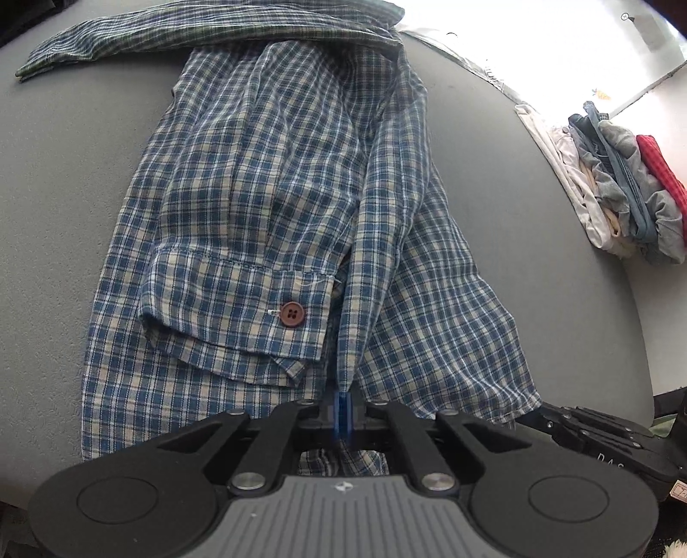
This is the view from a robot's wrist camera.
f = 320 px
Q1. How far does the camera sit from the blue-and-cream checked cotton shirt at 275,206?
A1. 16.0 cm

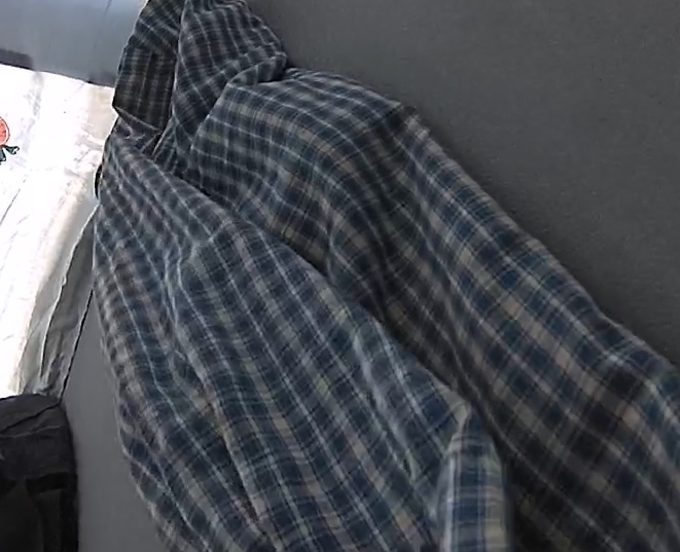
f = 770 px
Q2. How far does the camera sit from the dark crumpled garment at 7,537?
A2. 70.8 cm

